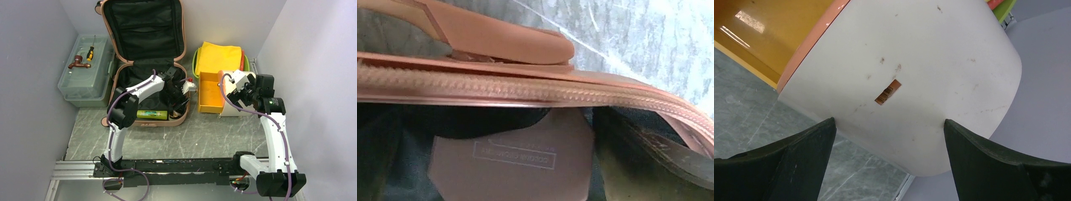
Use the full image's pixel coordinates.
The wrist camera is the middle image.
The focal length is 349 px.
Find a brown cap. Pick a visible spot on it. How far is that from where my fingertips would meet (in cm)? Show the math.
Where the fingertips would meet: pixel (493, 109), depth: about 14.9 cm
Brown cap: pixel (509, 175), depth: about 13.7 cm
Ahead = object depth - fingertip depth = 13.7 - 14.9 = -1.2 cm
Right of the fingertips: about 0.7 cm
Down from the fingertips: about 2.4 cm
Straight-line distance = sqrt(ahead^2 + right^2 + down^2) = sqrt((-1.2)^2 + 0.7^2 + 2.4^2) = 2.8 cm
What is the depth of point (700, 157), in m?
0.089
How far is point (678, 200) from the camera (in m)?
0.074
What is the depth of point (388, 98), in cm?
7.6
